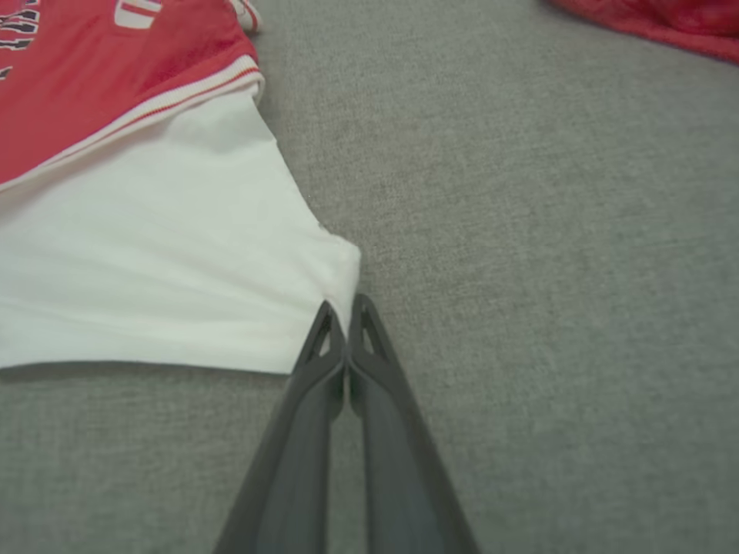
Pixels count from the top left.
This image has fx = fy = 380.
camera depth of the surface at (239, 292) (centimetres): 11.4
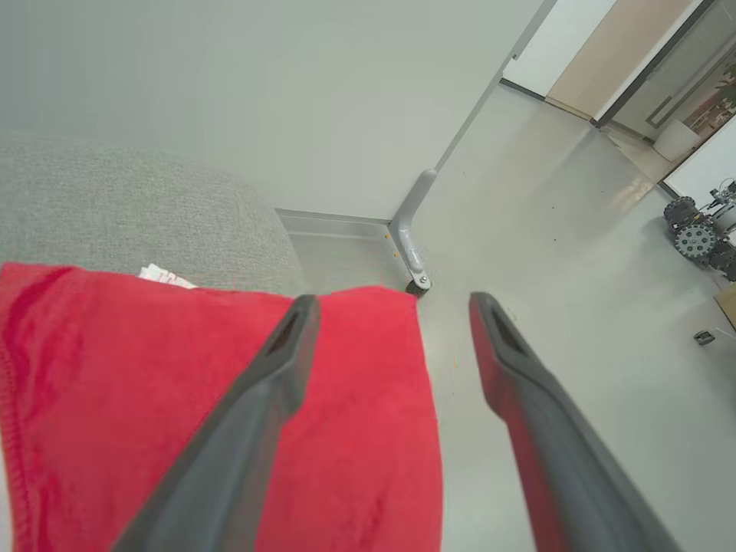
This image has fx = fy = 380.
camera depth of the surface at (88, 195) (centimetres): 26.5
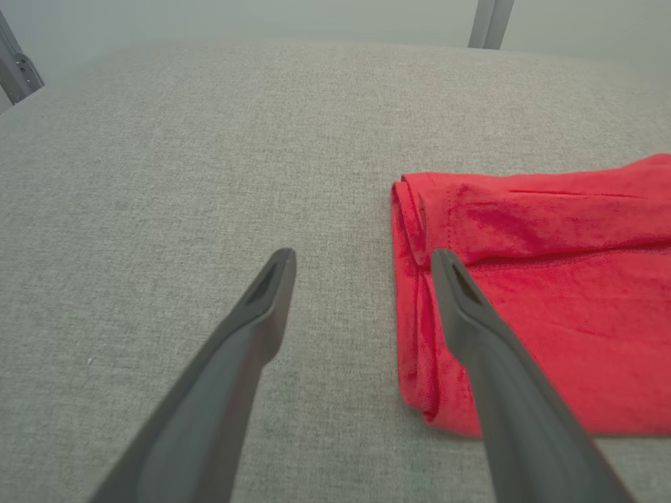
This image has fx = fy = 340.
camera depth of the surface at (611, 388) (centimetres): 12.8
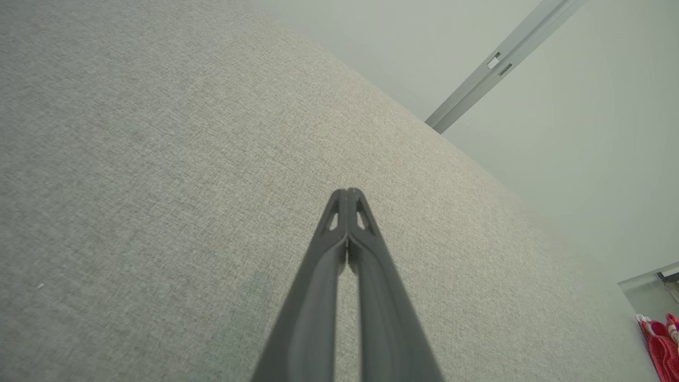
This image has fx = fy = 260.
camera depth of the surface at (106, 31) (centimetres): 19.0
